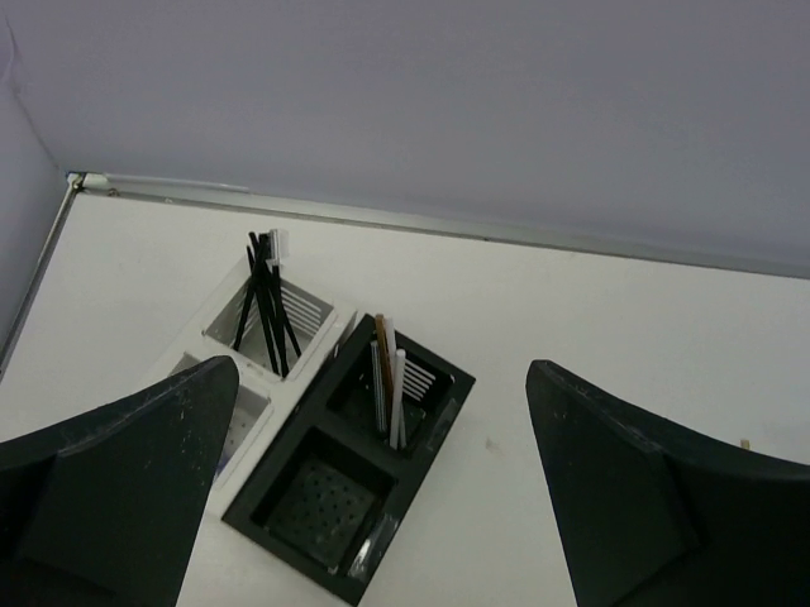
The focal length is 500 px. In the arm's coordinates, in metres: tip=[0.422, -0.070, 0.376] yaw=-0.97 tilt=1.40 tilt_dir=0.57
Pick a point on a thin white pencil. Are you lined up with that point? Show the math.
Thin white pencil: at (400, 353)
Going straight down, the gripper lands at: (326, 512)
Error right in the image ≈ 0.045 m
Error up in the image ≈ 0.108 m
Image right, in the arm's axes = (cos(yaw), sin(yaw)) = (cos(-0.97), sin(-0.97)) = (0.565, -0.825)
Image up, in the arm's axes = (-sin(yaw), cos(yaw)) = (0.825, 0.565)
Move = error right * image right + error up * image up = 0.045 * (0.565, -0.825) + 0.108 * (0.825, 0.565) = (0.115, 0.024) m
New position = tip + move = (0.422, -0.070) + (0.115, 0.024) = (0.537, -0.046) m
Distance to move = sqrt(0.115^2 + 0.024^2) = 0.117 m
Lined up (within 0.02 m)? 0.117 >= 0.02, so no
